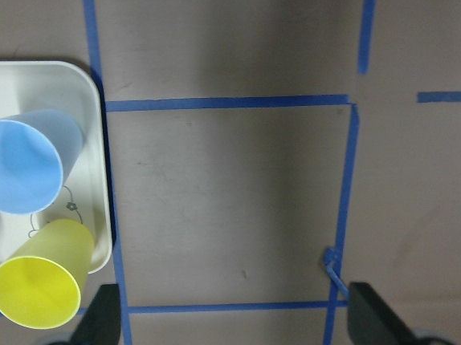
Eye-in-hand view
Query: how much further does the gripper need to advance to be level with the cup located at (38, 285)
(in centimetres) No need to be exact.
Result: 18 centimetres.
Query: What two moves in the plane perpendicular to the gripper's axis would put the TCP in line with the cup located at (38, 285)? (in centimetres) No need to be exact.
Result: 17 centimetres to the left; 9 centimetres down.
